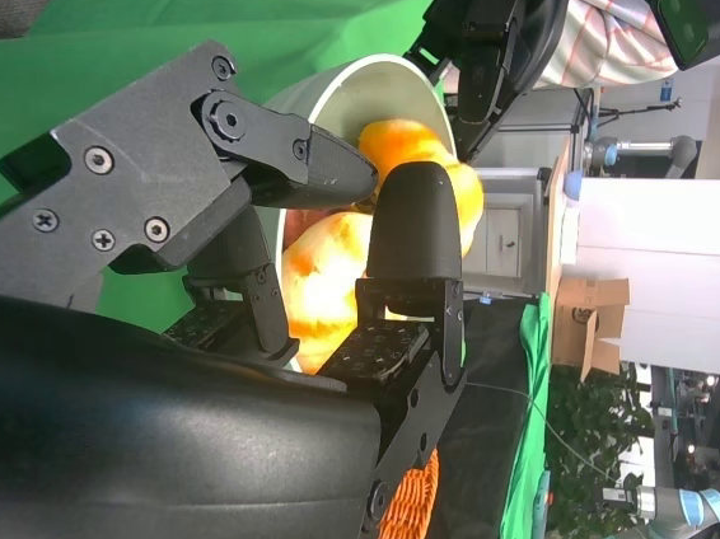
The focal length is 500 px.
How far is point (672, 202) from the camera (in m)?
2.160
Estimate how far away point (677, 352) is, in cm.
257.1
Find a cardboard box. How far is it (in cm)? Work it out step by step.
Pixel: (588, 315)
Edge pixels: (586, 375), (593, 280)
Apparent size = √((593 - 586)² + (375 - 280)²) = 95 px
True size ≈ 45.9 cm
Depth = focal length × true size / apparent size = 500 × 45.9 / 95 = 241.6 cm
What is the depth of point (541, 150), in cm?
223.5
